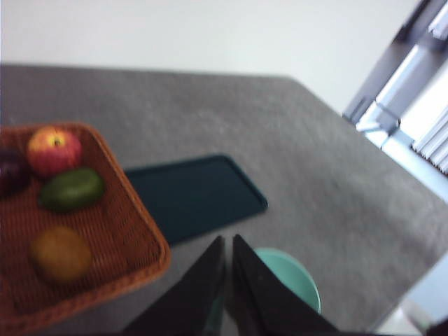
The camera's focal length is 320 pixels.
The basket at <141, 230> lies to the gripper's left.
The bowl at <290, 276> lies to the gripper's right.
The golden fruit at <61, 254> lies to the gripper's left.
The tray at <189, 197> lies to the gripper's left.
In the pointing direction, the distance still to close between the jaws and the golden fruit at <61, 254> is 190 mm.
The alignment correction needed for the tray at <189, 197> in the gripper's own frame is 71 mm left and 172 mm down.
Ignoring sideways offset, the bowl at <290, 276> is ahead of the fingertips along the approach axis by 283 mm.
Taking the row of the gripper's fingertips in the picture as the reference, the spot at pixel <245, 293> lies below it.
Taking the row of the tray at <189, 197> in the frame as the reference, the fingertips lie below it.
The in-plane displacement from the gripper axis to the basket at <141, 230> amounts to 115 mm left and 149 mm down.
